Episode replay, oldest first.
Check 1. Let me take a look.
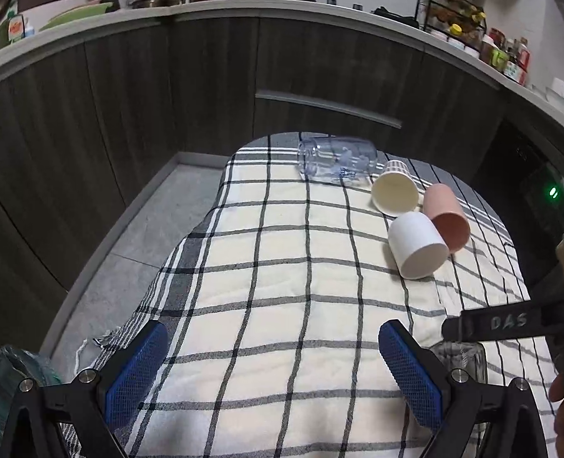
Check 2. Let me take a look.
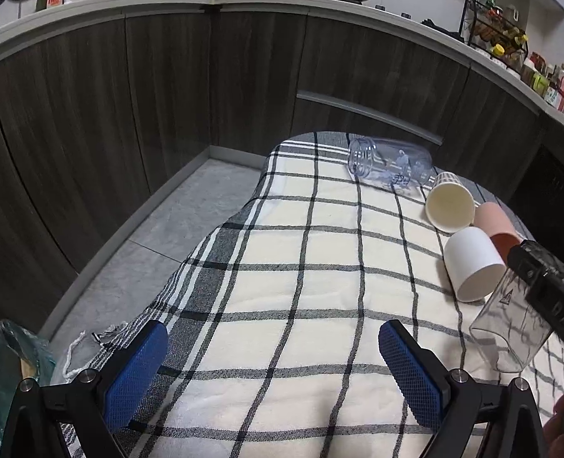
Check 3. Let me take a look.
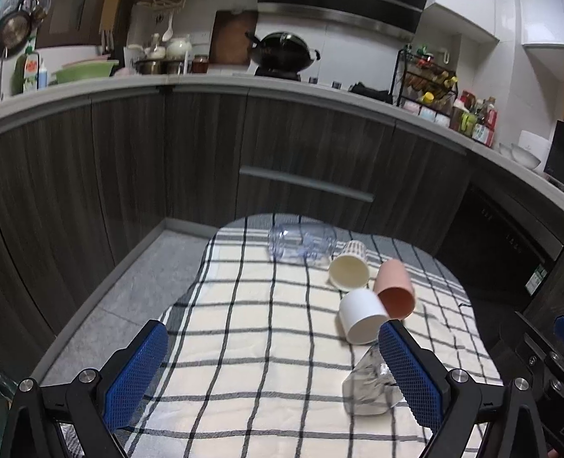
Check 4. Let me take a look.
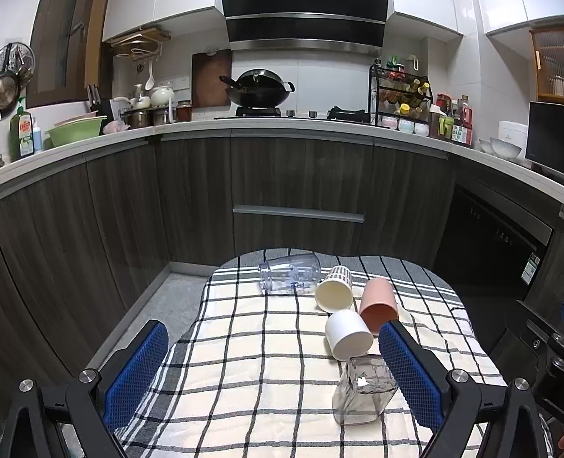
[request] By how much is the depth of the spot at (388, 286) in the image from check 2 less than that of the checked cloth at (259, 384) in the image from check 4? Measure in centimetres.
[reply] 9
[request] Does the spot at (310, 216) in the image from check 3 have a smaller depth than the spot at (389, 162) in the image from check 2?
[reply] No
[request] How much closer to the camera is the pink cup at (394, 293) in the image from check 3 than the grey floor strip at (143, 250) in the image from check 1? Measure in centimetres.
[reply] 47
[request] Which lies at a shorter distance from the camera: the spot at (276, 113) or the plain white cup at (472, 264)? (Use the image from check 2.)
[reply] plain white cup at (472, 264)
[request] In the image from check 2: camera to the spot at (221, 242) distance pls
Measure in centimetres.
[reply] 25
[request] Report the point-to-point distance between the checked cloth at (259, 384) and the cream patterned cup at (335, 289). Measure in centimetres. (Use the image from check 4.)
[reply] 22
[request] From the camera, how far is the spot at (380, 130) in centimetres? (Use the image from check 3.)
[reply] 93
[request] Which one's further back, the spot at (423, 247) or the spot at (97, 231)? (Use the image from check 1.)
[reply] spot at (97, 231)
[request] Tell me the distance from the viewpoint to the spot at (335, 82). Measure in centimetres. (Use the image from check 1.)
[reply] 85
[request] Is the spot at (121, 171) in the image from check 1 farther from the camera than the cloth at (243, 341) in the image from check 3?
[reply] Yes
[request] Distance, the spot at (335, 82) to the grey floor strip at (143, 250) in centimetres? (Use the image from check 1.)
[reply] 97
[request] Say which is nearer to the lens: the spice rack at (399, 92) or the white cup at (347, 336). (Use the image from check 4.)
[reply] white cup
